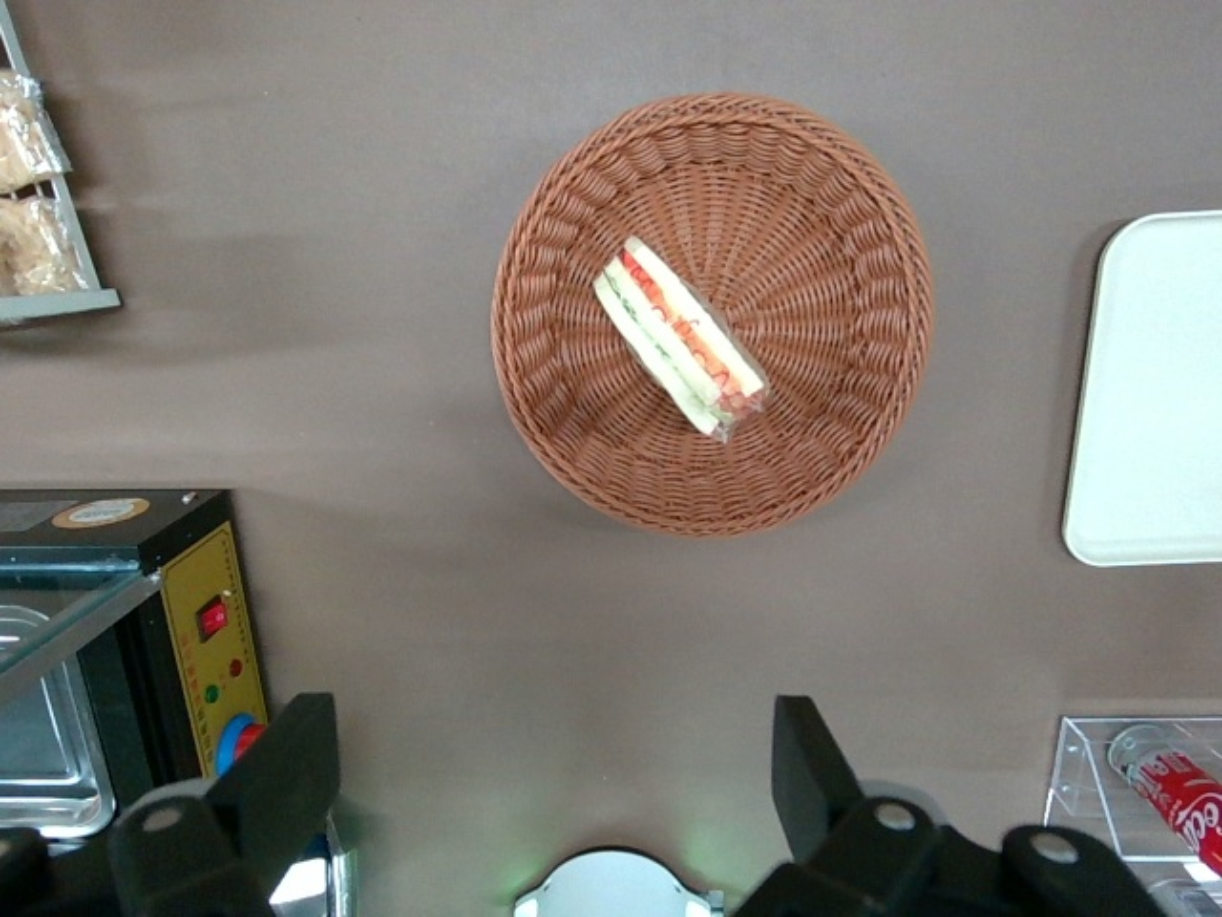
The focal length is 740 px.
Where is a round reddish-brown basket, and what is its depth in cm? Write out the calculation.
Location: (839, 423)
Edges: (712, 94), (712, 535)
Size in the image = 535 - 94 = 441 px
Real size ~ 29.0 cm
Depth = focal length * real size / size in the image = 740 * 29.0 / 441 = 48.7 cm
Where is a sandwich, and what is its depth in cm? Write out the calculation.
Location: (678, 342)
Edges: (645, 366), (709, 312)
Size in the image = sqrt((709 - 645)**2 + (366 - 312)**2) = 84 px
Real size ~ 5.2 cm
Depth = focal length * real size / size in the image = 740 * 5.2 / 84 = 45.8 cm
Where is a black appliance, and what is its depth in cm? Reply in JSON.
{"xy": [115, 631], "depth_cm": 48.9}
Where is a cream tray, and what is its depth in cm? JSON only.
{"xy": [1154, 383], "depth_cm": 54.6}
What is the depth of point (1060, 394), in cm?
55.2
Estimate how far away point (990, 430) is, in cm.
56.2
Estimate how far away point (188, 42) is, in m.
0.502
